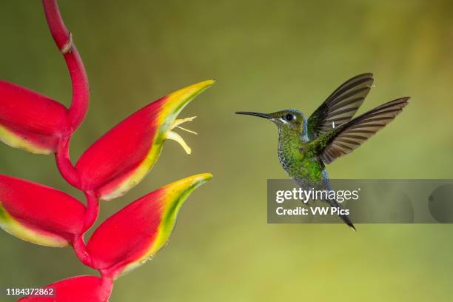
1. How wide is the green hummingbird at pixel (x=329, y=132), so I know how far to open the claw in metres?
0.098 m
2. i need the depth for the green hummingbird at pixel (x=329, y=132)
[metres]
0.576 m
